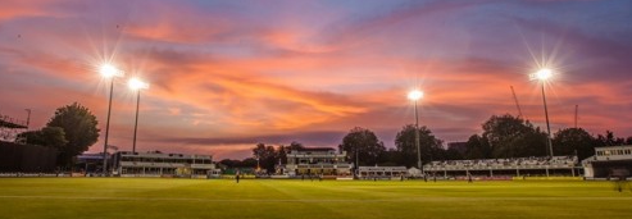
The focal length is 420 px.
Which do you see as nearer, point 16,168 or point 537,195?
point 537,195

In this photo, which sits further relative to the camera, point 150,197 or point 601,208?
point 150,197

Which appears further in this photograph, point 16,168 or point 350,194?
point 16,168

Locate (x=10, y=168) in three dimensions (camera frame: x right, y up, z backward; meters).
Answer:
(-51.57, -9.98, -68.97)

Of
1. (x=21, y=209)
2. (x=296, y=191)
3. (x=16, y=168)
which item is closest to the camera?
(x=21, y=209)

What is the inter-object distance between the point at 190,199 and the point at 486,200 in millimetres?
15723

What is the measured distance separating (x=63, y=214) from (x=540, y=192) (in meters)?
33.0

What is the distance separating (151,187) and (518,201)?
29580 mm

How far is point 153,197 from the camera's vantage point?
22468 millimetres

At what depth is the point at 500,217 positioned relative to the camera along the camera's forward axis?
47.2 ft

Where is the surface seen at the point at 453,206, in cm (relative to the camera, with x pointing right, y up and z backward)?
(584, -416, -1836)

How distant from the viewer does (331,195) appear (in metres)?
28.3

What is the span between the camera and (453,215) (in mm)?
14615

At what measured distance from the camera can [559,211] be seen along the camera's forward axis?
16391mm

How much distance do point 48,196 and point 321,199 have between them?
14.5 meters

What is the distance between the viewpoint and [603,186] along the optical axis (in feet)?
159

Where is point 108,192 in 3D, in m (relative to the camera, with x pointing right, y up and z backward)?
(-13.41, -5.38, -26.65)

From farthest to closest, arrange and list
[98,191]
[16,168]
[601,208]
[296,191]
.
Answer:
[16,168], [296,191], [98,191], [601,208]

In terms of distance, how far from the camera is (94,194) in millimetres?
24895

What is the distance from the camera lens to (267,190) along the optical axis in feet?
119

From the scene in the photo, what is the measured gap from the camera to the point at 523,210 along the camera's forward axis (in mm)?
16903

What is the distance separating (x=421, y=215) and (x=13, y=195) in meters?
20.7

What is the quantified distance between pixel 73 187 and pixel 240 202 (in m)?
20.5
